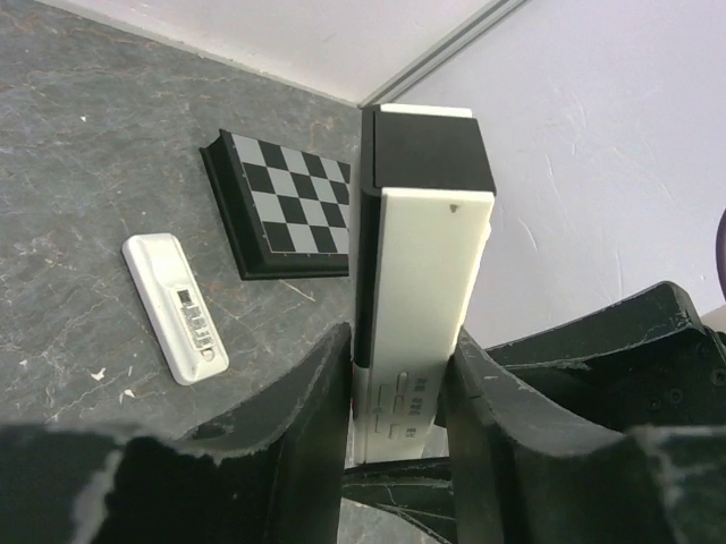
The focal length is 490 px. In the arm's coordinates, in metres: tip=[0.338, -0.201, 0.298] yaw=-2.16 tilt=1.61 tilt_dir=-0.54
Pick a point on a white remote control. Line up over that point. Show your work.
White remote control: pixel (179, 316)
Going straight down, the gripper lands at: (31, 524)
Error right in the image: about 0.029 m
Error up in the image: about 0.159 m
Image right, in the arm's axes = (cos(yaw), sin(yaw)) = (cos(-2.16), sin(-2.16)) = (-0.556, -0.831)
Image up, in the arm's axes = (-sin(yaw), cos(yaw)) = (0.831, -0.556)
Move = error right * image right + error up * image up = 0.029 * (-0.556, -0.831) + 0.159 * (0.831, -0.556) = (0.116, -0.113) m
New position = tip + move = (0.338, -0.201) + (0.116, -0.113) = (0.454, -0.314) m
Length of the move = sqrt(0.116^2 + (-0.113)^2) = 0.162 m
Already lined up (within 0.02 m)? 0.162 >= 0.02, so no
